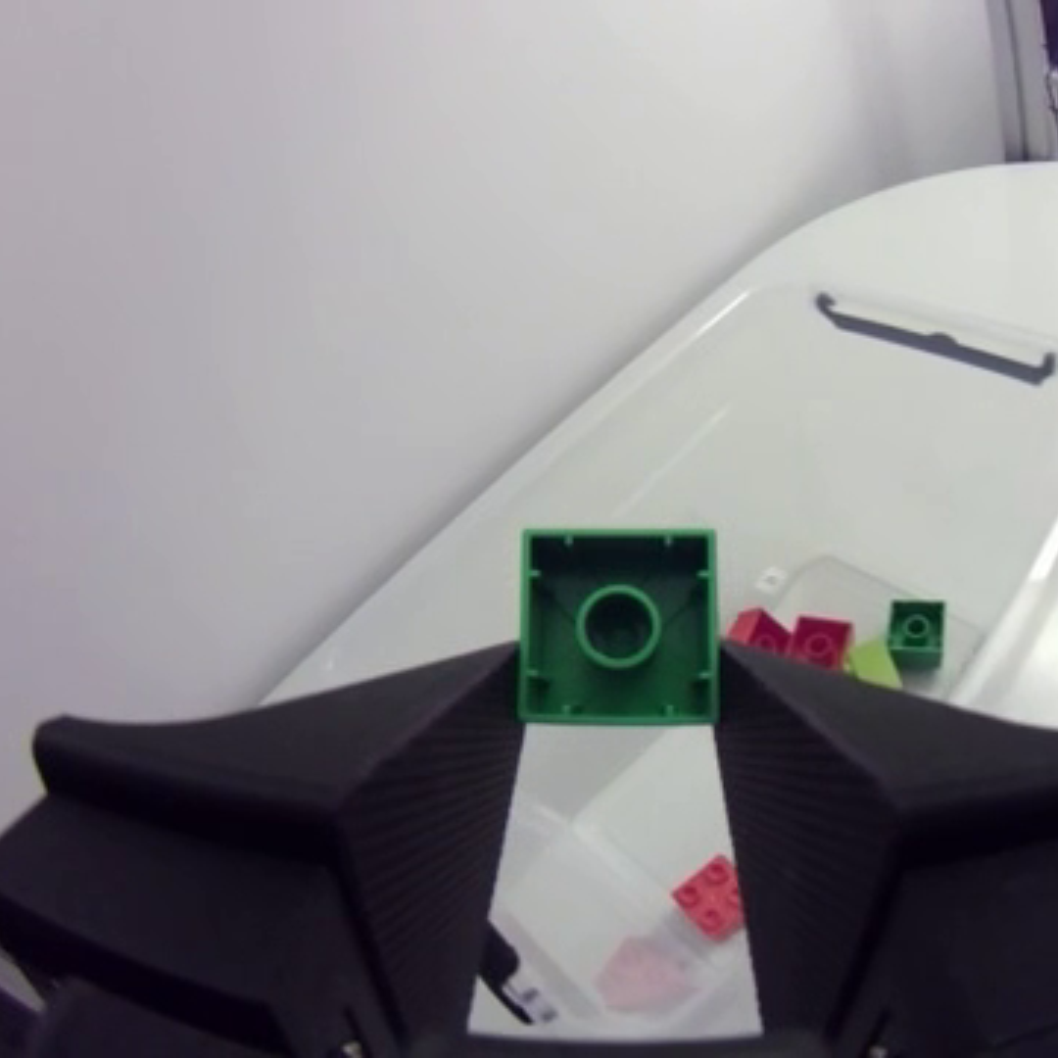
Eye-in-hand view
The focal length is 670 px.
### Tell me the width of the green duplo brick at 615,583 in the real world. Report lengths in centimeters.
About 3.1 centimeters, judging by the image.

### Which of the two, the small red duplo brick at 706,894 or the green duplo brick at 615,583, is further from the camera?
the small red duplo brick

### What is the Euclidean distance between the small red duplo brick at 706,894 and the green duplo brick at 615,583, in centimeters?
Around 22.9 centimeters.

